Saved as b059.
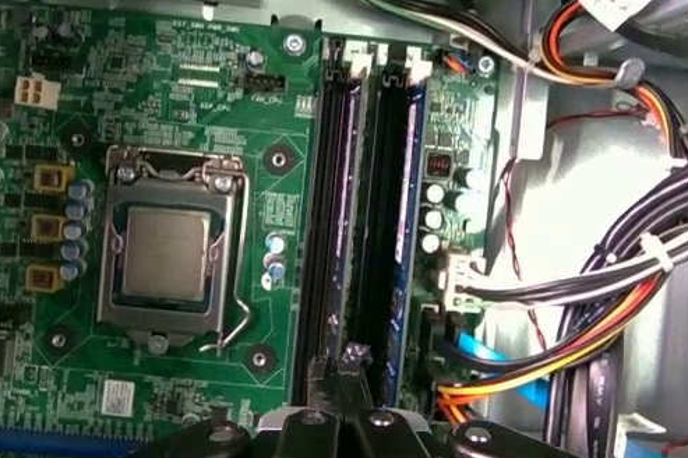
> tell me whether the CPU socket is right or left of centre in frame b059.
left
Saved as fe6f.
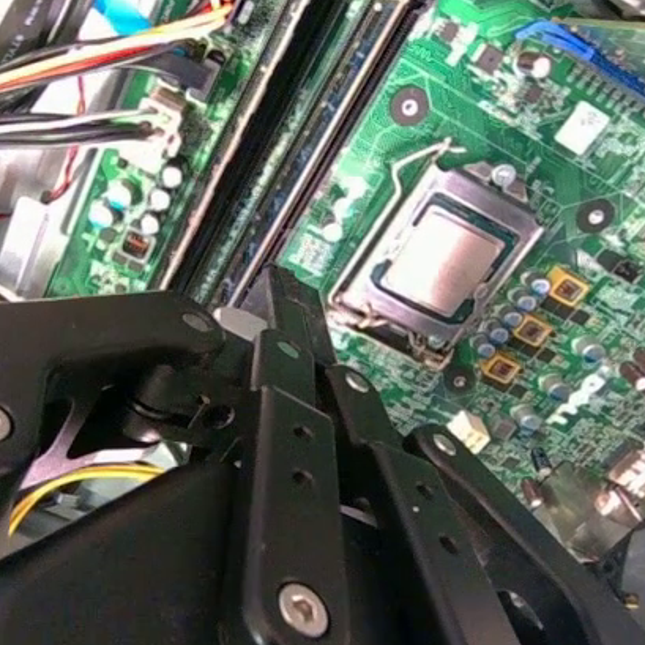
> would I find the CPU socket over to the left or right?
right
